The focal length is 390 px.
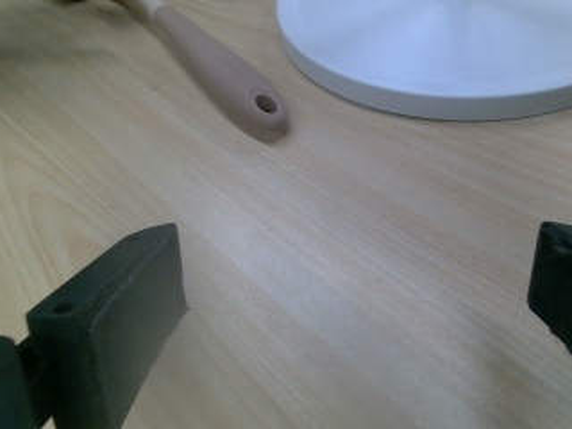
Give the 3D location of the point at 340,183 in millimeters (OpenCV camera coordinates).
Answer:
(22, -12, 153)

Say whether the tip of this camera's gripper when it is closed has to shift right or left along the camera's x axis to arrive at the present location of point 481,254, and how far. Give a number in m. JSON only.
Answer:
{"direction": "right", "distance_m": 0.046}

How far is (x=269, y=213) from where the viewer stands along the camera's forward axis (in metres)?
0.15

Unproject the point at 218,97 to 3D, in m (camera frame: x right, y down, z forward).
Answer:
(-0.033, -0.058, 0.195)

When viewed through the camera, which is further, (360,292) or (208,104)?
(208,104)

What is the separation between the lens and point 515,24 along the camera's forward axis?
17.2 centimetres

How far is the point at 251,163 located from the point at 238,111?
0.093ft

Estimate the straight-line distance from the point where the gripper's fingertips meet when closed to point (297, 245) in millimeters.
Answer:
33

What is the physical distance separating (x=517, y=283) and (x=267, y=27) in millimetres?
196

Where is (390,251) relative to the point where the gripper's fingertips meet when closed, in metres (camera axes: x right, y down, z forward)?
(0.017, 0.004, 0.020)

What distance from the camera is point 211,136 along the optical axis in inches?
7.28

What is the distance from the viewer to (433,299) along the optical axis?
11.9 cm

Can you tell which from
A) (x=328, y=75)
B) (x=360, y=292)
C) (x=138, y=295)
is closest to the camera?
(x=138, y=295)

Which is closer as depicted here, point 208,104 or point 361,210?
point 361,210

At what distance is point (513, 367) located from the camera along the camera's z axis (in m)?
0.10

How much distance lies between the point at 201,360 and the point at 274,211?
59 millimetres

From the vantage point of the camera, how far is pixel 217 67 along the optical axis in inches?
7.66

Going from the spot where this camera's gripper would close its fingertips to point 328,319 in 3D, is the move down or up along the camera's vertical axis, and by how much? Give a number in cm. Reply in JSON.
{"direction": "down", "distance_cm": 2.5}

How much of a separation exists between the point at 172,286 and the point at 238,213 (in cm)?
6.8

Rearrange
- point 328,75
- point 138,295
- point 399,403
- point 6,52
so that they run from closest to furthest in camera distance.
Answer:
point 138,295 < point 399,403 < point 328,75 < point 6,52

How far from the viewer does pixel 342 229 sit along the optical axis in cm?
14.1

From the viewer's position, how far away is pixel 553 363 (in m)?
0.10

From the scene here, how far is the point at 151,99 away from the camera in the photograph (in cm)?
21.2

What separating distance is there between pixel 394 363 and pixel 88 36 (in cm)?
27.8

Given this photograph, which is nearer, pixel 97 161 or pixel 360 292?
pixel 360 292

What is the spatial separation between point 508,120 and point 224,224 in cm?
12.4

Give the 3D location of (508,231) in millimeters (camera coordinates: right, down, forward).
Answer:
(76, 6, 126)
